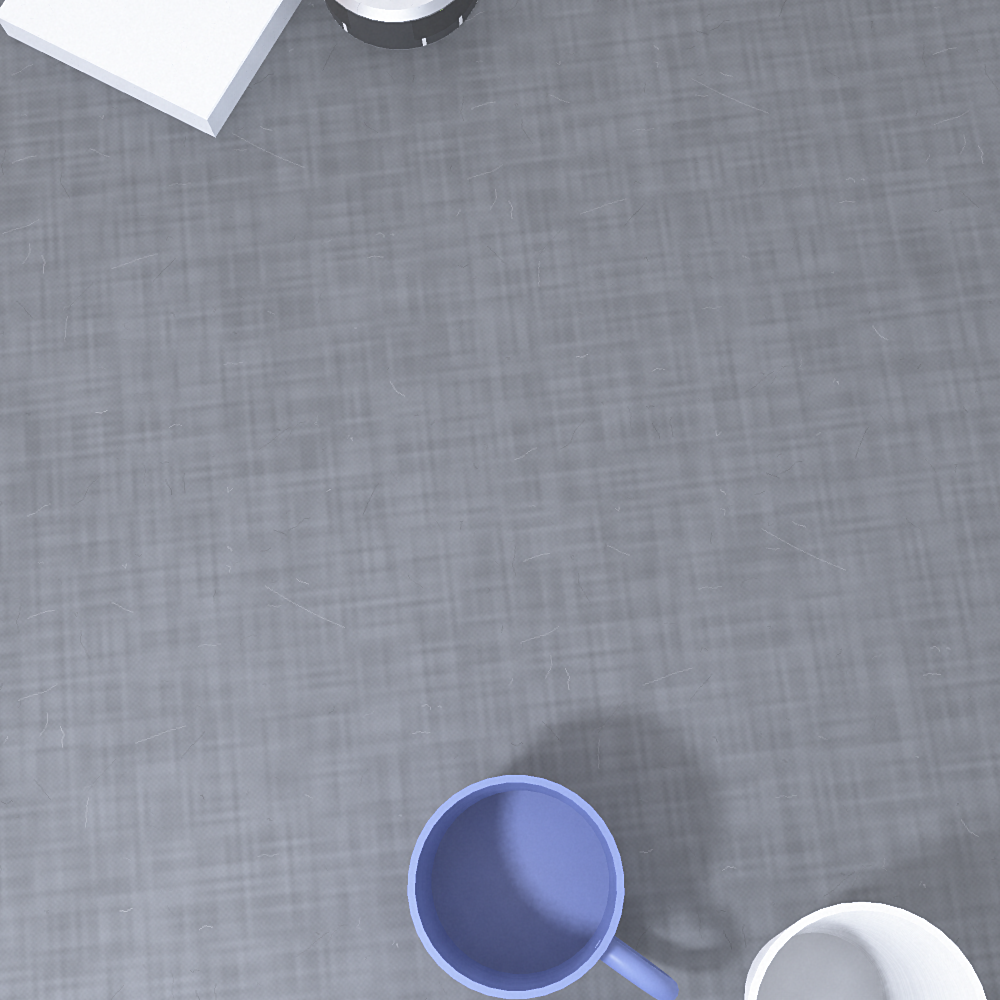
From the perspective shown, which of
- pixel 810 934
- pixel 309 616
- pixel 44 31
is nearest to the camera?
pixel 810 934

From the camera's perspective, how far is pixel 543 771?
2.229ft

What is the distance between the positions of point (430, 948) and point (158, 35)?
0.472 m

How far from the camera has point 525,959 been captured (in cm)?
65.7

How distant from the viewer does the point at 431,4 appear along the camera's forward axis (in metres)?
0.735

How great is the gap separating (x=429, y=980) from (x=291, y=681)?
0.150 metres

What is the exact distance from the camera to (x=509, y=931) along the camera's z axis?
66.0cm

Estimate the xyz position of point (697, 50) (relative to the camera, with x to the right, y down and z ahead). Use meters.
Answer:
(0.102, -0.233, 0.762)

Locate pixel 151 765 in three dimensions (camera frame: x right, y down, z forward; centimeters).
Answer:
(-16.2, 12.4, 68.6)

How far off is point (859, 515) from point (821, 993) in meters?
0.219

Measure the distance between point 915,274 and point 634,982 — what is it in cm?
36.9

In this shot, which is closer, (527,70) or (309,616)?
(309,616)

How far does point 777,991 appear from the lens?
0.650 meters

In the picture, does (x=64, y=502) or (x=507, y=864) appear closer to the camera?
(x=507, y=864)

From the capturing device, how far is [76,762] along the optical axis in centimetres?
68.8

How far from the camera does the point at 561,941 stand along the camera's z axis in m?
0.658

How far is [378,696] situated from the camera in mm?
690

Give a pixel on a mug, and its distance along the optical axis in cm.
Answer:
[522,891], 66.4 cm
